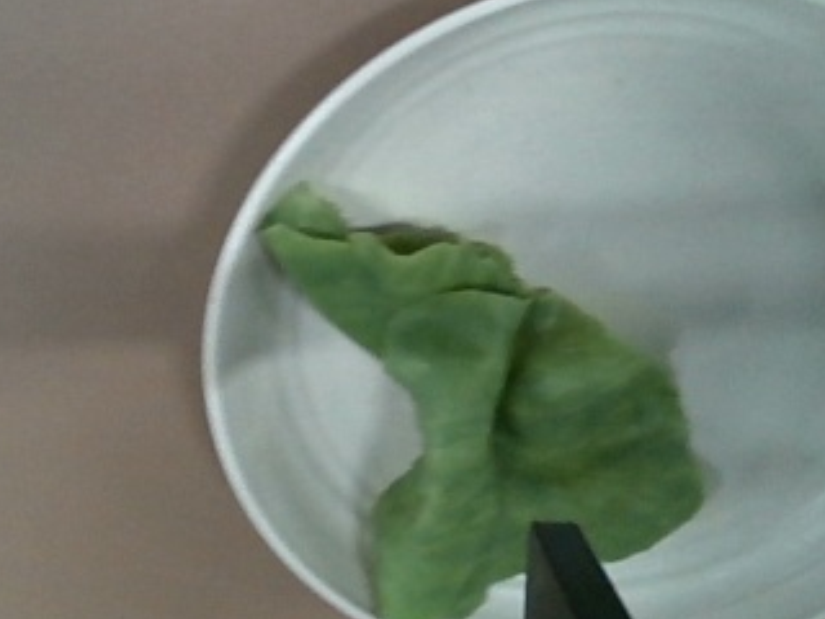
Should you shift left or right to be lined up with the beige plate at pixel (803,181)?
right
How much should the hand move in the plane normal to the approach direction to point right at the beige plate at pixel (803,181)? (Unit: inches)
right: 5.2 inches, then up: 2.3 inches
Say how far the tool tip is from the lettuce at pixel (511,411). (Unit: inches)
4.2 inches
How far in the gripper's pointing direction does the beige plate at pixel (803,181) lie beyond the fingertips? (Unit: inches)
3.2 inches
